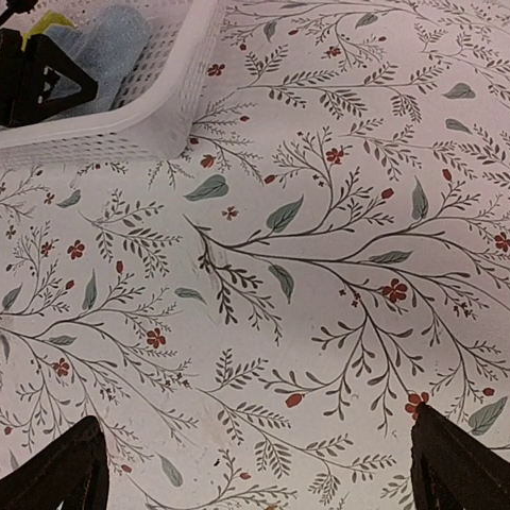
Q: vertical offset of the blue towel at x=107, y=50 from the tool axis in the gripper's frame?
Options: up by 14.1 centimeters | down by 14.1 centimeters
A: up by 14.1 centimeters
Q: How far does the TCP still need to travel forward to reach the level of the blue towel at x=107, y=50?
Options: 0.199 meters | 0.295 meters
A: 0.295 meters
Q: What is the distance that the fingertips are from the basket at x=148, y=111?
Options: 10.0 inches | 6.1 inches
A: 6.1 inches
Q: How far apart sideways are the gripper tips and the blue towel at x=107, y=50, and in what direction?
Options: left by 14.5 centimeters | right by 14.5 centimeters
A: left by 14.5 centimeters
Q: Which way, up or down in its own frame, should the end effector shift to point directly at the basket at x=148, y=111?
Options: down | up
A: up
